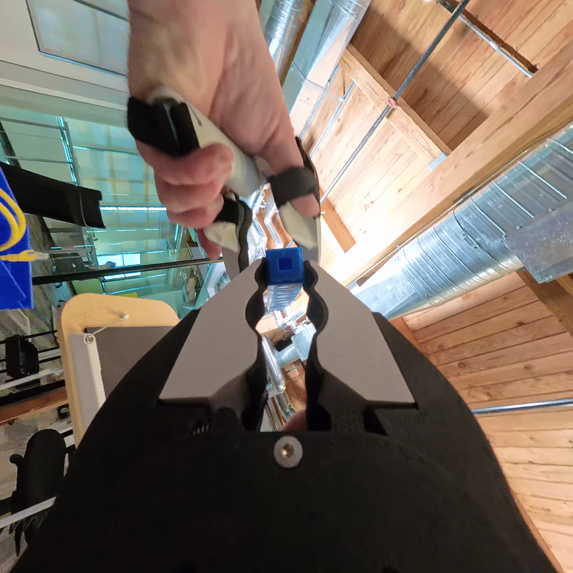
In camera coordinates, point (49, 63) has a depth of 135.9in.
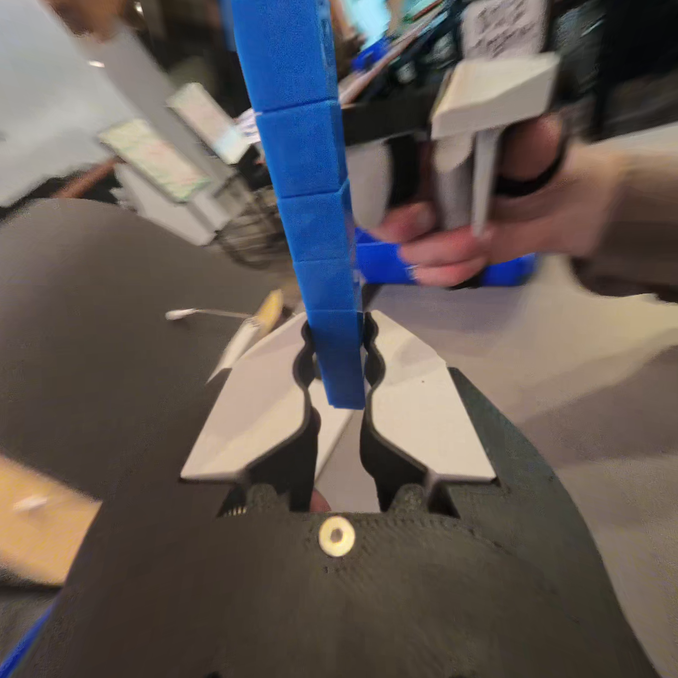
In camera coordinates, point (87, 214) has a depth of 14.7in.
